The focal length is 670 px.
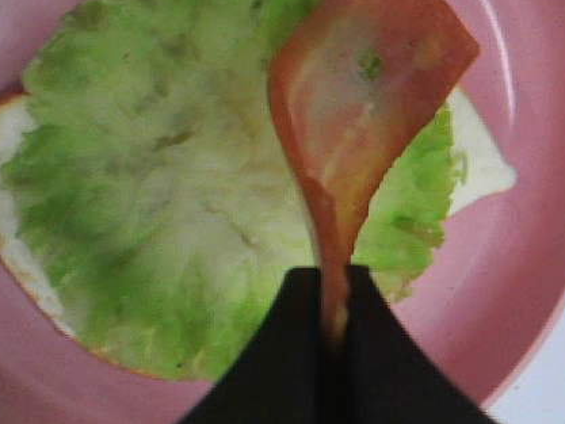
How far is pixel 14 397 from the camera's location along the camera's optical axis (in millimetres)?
191

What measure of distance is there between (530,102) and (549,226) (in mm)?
39

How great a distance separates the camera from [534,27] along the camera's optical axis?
194mm

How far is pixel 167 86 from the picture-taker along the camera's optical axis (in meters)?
0.169

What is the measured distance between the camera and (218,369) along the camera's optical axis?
0.190 m

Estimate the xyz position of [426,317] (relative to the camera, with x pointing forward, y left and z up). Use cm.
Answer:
(21.7, -4.6, -3.4)

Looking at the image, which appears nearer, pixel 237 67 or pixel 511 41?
pixel 237 67

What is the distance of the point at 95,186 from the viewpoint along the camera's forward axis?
0.563 feet

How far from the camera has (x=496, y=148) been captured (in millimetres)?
194

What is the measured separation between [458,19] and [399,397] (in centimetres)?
13.6

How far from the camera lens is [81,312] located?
0.180 meters

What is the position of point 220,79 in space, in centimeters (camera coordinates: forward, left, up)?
(16.9, 1.6, 3.4)

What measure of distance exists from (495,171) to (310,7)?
0.245 ft

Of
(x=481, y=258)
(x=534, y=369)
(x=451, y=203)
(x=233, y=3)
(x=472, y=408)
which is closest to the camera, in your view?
(x=472, y=408)

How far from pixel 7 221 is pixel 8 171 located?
13mm

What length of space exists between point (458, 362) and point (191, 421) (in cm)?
15.3

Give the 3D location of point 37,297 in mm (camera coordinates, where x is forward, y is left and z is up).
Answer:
(180, 63, -21)

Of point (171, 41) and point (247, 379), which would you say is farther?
point (171, 41)

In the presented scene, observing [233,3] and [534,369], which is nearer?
[233,3]

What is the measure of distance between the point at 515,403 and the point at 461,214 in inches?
2.99

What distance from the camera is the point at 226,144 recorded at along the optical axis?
174 mm

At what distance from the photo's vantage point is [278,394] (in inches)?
3.17

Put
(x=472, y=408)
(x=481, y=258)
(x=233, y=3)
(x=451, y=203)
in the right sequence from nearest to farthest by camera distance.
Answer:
(x=472, y=408), (x=233, y=3), (x=451, y=203), (x=481, y=258)
